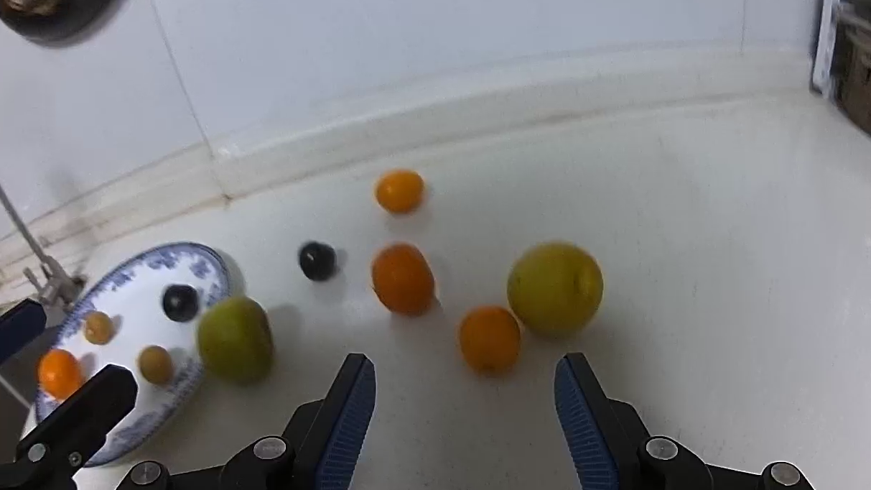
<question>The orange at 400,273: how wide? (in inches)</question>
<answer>1.3 in.</answer>
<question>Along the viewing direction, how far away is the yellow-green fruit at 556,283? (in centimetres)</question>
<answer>20.3 cm.</answer>
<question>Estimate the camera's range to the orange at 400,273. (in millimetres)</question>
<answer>236 mm.</answer>
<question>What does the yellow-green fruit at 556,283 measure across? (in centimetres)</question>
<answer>4.6 cm.</answer>
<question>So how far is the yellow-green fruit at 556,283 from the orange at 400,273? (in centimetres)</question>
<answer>8.4 cm.</answer>
